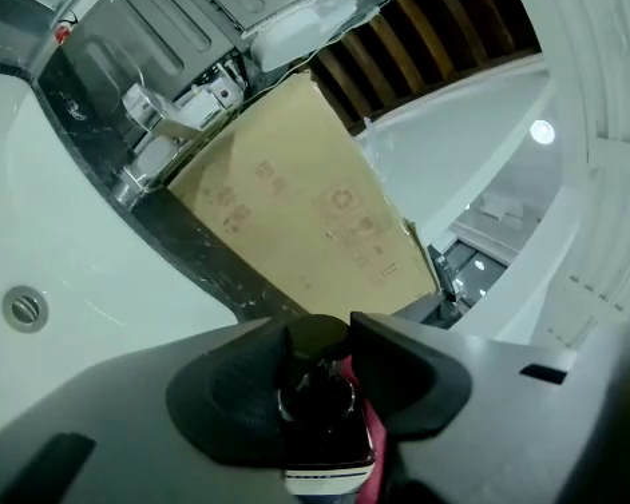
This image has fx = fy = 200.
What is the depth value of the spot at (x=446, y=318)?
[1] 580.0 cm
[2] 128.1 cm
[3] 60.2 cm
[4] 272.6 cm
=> 2
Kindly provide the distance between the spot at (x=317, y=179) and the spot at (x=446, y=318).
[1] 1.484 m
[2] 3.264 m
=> 1
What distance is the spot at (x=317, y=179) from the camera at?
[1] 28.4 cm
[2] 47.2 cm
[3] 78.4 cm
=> 1
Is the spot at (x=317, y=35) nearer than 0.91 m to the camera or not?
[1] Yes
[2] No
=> 1
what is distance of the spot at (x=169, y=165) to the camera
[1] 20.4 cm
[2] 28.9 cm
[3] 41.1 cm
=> 1
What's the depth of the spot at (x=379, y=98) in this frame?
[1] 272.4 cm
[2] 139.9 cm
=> 2
